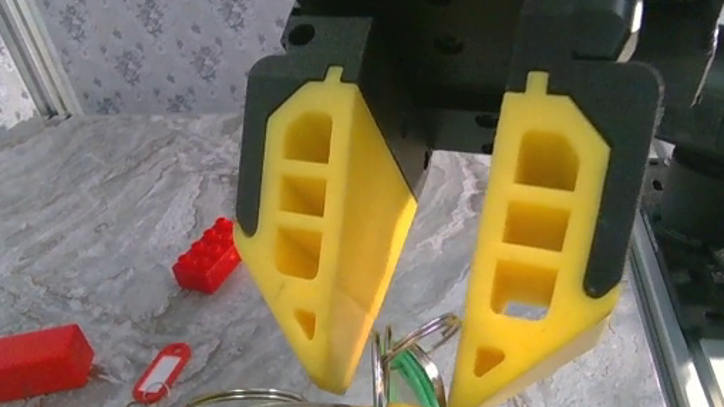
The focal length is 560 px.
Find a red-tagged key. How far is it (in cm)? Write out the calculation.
Pixel: (155, 382)
Endpoints: (141, 401), (185, 344)
Span in pixels = √((185 - 141)² + (401 - 344)²) = 72 px
True span ≈ 4.5 cm
Distance from the camera = focal length · true span / span in pixels = 560 · 4.5 / 72 = 35.0 cm
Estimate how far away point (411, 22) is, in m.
0.120
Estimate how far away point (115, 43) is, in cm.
74.9
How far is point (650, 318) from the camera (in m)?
0.349
